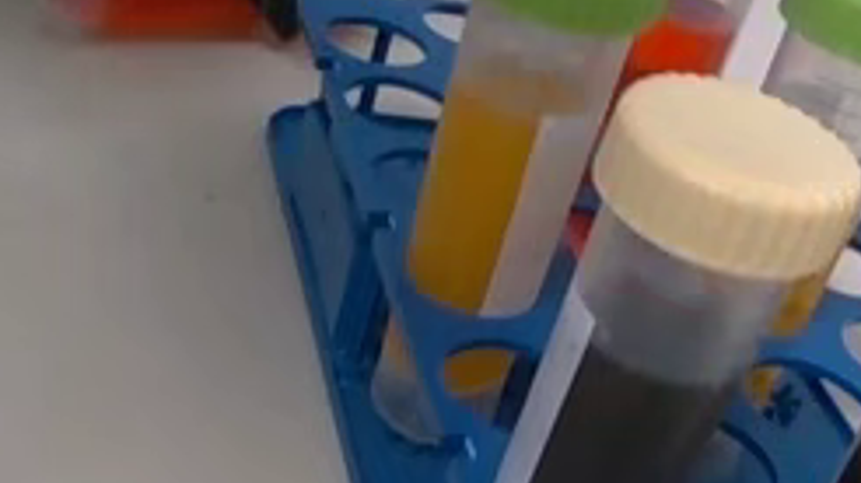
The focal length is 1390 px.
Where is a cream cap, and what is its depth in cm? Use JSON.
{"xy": [715, 173], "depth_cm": 17.1}
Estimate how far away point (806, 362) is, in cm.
28.0
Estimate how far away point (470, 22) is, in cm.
23.5
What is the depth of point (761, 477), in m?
0.247
